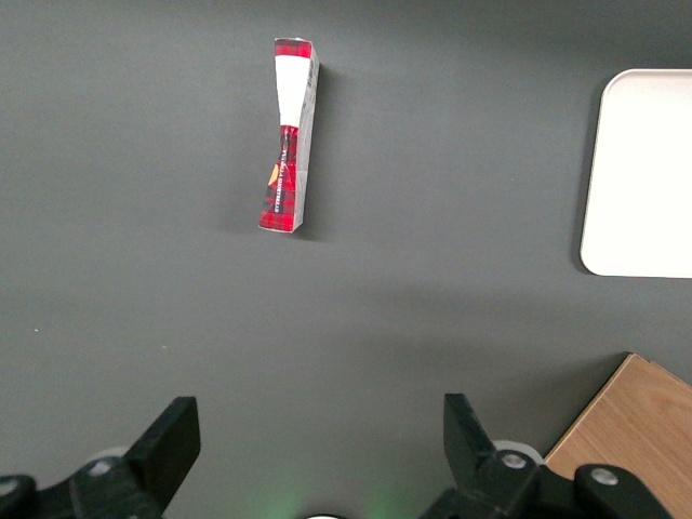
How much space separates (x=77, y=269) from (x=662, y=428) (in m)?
0.799

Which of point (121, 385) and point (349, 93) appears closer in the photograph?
point (349, 93)

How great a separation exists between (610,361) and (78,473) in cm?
68.1

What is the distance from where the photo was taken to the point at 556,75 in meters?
0.535

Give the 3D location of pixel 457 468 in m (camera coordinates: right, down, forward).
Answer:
(0.034, 0.063, 0.129)

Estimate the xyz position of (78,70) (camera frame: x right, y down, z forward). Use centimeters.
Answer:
(-36.0, -25.9, 55.5)

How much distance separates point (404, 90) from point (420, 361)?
1.246 feet

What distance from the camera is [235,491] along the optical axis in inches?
26.74

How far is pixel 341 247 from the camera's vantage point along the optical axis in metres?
0.590

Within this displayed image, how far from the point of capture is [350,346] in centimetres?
61.9

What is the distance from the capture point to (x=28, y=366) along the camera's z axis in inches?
25.48

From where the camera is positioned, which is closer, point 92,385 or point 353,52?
point 353,52

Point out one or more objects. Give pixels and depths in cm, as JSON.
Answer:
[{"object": "cookie box", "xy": [291, 151], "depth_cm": 47.0}, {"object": "tray", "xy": [642, 172], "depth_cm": 55.3}]

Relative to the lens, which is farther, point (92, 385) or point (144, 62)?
point (92, 385)

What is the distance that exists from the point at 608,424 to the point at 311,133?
0.562 meters

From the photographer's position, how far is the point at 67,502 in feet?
0.321

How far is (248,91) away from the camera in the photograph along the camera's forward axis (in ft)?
1.815

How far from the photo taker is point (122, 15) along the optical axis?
54.0 cm
